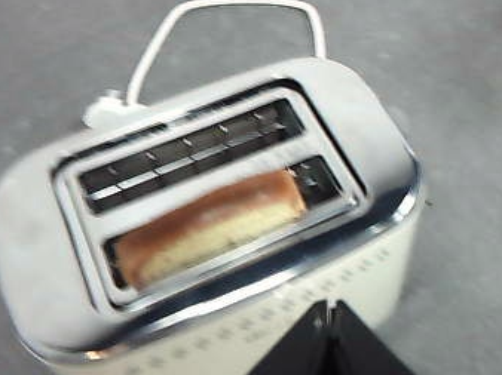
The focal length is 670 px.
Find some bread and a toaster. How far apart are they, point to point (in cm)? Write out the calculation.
Bread: at (244, 211), depth ≈ 38.1 cm
Toaster: at (155, 352), depth ≈ 36.6 cm
Offset across the image ≈ 8.9 cm
Depth offset = 38.1 − 36.6 = 1.5 cm
Total distance = √(offset across the image² + depth offset²) = √(8.9² + 1.5²) = 9.0 cm
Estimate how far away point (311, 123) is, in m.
0.427
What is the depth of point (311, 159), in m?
0.416
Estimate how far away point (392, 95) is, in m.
0.676
